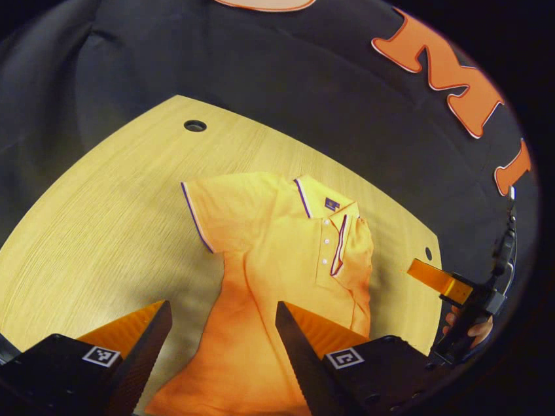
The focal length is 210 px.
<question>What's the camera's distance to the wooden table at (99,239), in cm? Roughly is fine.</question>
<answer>around 23 cm</answer>
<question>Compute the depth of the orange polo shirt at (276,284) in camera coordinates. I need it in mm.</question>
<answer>around 307 mm</answer>
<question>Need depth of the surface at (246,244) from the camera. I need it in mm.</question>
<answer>around 334 mm</answer>
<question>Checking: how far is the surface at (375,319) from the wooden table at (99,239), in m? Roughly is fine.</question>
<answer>around 0.56 m</answer>
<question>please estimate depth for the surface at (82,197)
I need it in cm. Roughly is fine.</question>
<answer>around 24 cm</answer>
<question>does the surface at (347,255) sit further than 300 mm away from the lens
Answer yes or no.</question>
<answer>yes</answer>
